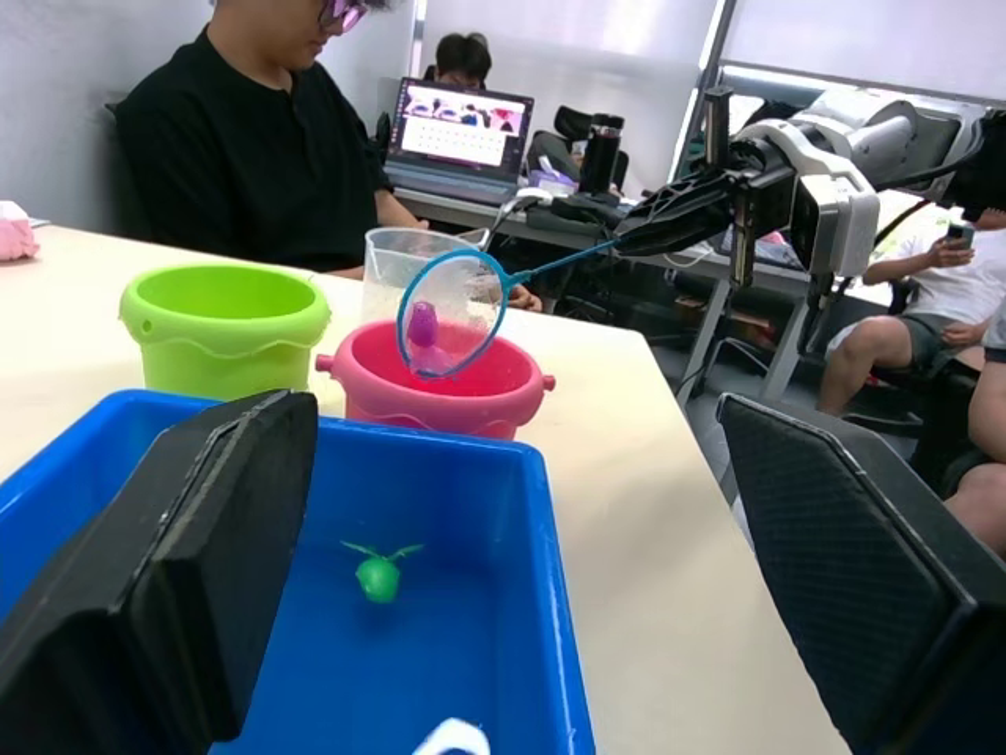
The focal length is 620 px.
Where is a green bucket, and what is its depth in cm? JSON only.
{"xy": [222, 331], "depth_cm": 32.6}
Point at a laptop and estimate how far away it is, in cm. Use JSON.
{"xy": [459, 140], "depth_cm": 138.8}
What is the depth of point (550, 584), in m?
0.203
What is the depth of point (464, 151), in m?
1.392
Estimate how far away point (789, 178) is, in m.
0.307
